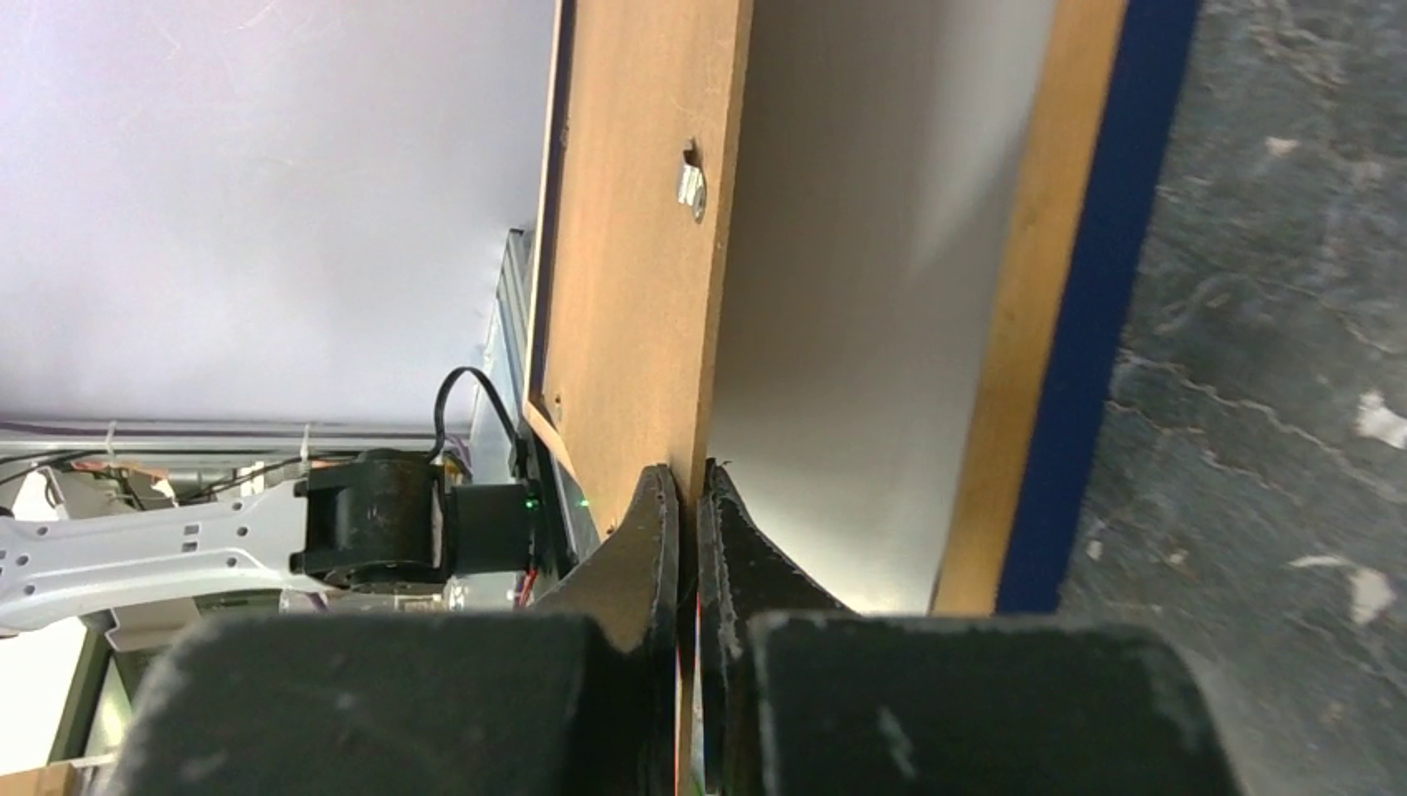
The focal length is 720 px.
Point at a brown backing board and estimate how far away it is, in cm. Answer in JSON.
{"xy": [1067, 111], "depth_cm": 13.0}
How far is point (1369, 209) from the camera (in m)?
0.104
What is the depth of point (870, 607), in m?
0.197
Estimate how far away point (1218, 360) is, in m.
0.121
